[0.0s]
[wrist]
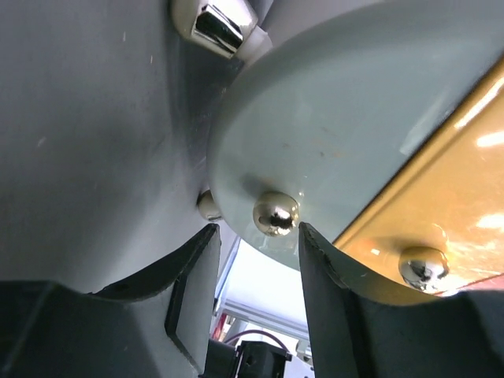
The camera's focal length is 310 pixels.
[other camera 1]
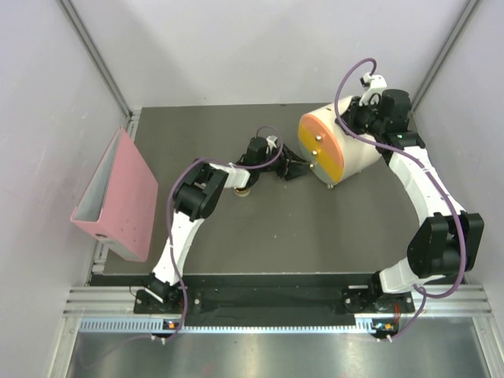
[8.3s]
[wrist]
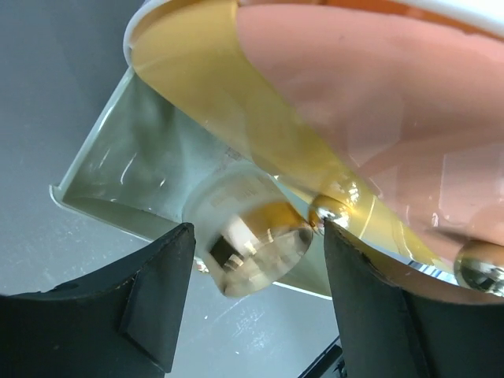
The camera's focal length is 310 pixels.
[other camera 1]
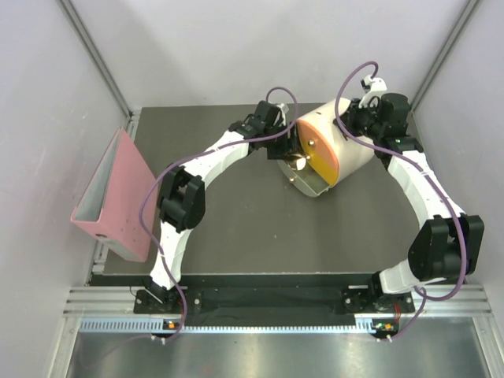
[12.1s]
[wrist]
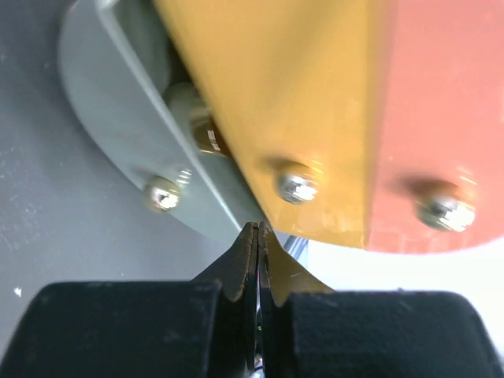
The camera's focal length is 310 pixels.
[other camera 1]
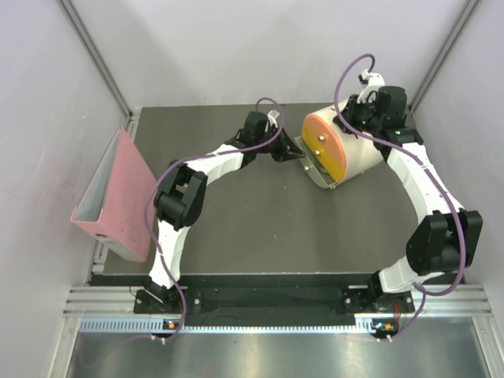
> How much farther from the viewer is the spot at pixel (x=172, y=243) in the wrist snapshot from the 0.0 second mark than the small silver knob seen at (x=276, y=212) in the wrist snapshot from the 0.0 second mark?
about 53 mm
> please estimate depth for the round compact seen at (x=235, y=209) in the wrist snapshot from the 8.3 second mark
about 144 mm
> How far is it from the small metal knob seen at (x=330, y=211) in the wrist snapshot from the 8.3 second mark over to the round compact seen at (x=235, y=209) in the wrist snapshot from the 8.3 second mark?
about 48 mm
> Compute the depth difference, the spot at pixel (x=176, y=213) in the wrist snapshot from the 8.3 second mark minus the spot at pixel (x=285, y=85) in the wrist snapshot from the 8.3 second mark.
about 172 mm
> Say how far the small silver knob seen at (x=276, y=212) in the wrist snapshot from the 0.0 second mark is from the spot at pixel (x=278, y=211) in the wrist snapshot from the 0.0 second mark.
about 2 mm
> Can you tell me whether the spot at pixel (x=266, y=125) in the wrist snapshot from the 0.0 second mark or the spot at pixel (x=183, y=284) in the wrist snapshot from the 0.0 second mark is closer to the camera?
the spot at pixel (x=183, y=284) in the wrist snapshot from the 0.0 second mark
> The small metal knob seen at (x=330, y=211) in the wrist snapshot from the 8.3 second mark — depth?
about 154 mm
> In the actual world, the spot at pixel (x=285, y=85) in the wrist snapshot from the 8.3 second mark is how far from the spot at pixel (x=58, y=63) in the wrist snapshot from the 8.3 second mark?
about 173 mm
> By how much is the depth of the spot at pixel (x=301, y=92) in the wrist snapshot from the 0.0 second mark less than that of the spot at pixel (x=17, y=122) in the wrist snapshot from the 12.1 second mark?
66 mm
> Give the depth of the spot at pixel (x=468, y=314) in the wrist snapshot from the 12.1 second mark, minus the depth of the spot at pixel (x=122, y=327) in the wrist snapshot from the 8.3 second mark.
-41 mm
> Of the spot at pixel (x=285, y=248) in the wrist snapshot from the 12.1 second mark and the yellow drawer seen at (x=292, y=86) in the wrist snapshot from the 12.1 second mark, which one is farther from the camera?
the spot at pixel (x=285, y=248) in the wrist snapshot from the 12.1 second mark
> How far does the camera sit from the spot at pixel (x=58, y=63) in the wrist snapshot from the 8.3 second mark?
about 188 mm
